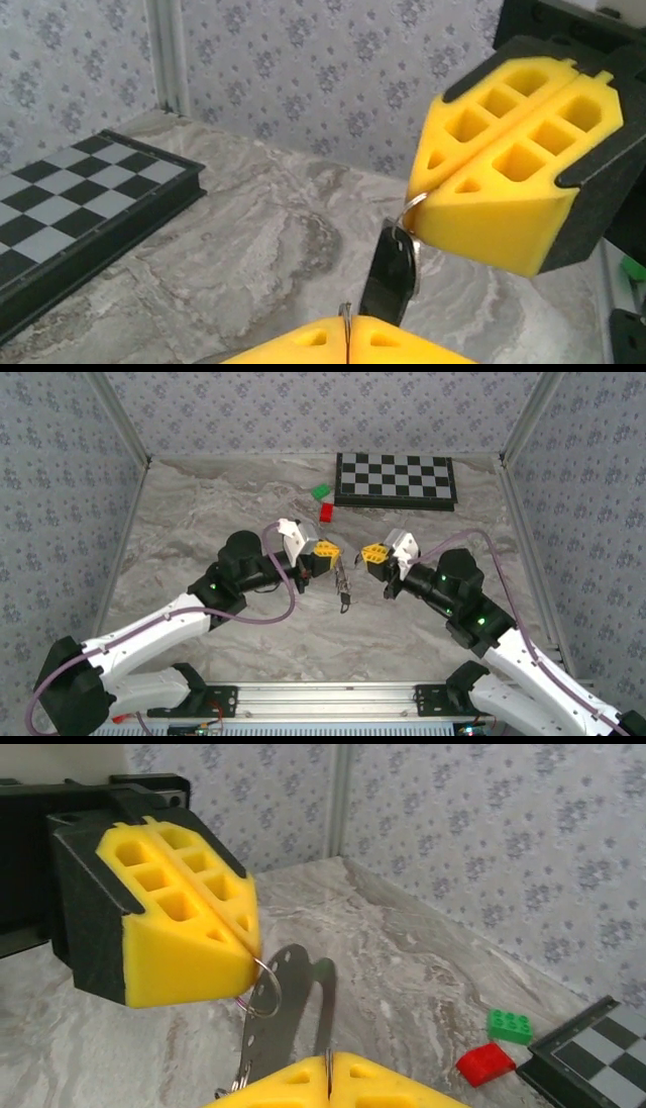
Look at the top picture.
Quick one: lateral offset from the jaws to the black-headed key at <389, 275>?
right: 13 millimetres

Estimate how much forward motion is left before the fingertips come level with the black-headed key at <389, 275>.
37 millimetres

